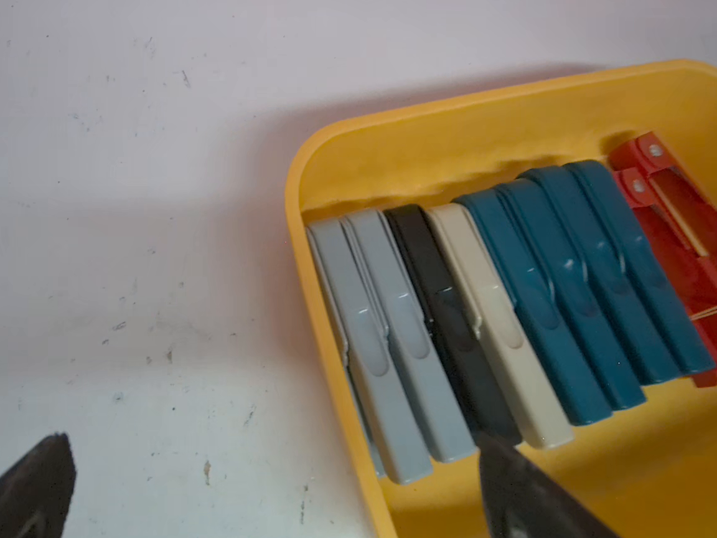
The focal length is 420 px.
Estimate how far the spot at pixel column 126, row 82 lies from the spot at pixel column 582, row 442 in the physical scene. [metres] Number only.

0.386

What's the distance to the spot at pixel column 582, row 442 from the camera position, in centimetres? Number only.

30.6

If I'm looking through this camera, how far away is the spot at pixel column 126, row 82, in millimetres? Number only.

279

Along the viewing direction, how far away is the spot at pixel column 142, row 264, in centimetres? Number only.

24.6

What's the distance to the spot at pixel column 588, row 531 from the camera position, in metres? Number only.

0.079

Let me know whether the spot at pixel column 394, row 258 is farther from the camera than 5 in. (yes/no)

Yes.

